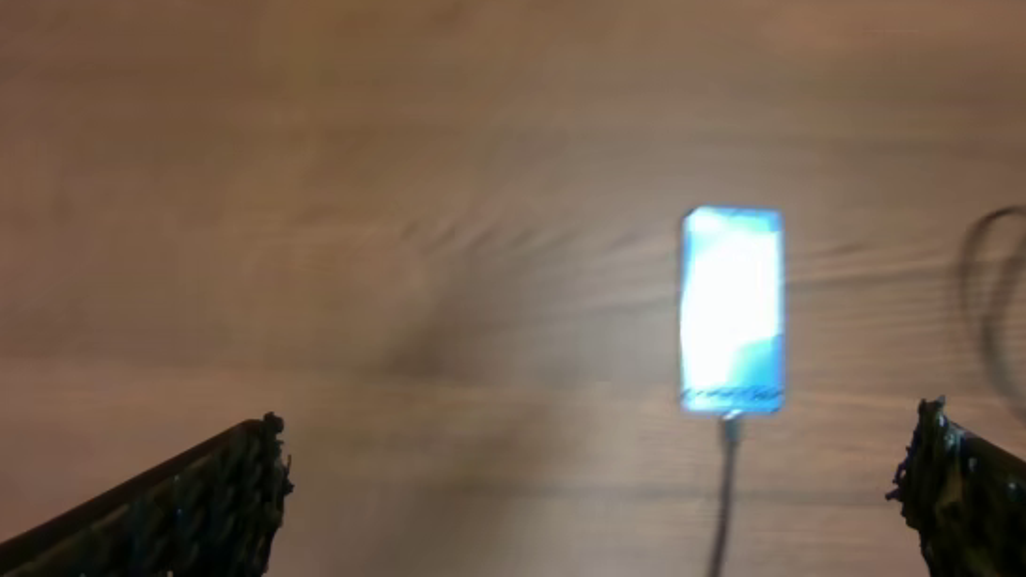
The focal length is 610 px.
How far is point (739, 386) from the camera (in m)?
0.464
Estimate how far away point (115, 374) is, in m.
0.449
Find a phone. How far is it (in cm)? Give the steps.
Position in the image: (731, 288)
Edge pixels: (730, 207), (732, 412)
Span in pixels = √((732 - 730)² + (412 - 207)²) = 205 px
Real span ≈ 16.0 cm
Distance from the camera = focal length × real span / span in pixels = 610 × 16.0 / 205 = 47.6 cm
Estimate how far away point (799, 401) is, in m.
0.472
